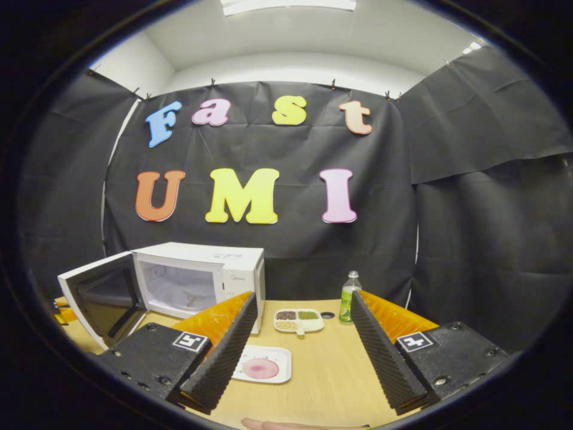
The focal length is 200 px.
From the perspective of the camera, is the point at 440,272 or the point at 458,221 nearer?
the point at 458,221

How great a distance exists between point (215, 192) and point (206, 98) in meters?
0.703

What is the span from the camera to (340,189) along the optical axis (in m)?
0.865

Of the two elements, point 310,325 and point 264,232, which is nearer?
point 310,325

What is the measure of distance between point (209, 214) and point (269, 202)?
0.292 metres

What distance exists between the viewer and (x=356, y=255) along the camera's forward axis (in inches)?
34.07

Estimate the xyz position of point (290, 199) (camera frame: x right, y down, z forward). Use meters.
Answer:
(0.018, -0.080, 0.882)

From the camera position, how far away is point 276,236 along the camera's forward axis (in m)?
0.856

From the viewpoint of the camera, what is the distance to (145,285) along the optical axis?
462 millimetres

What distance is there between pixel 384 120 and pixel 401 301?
121.2cm

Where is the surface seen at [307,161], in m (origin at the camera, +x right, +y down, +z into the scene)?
(0.102, -0.297, 0.899)

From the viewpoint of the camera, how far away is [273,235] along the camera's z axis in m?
0.857

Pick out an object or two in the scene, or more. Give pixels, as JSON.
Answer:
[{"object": "open white microwave oven", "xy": [200, 278]}, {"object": "pink food", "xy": [262, 365]}, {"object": "wooden bench", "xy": [326, 370]}]

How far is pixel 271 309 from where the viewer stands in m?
0.638

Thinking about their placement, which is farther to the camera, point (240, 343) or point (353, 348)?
point (353, 348)

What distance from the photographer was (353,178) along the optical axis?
0.872 meters

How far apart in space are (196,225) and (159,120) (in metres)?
0.812

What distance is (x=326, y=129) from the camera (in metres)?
0.902
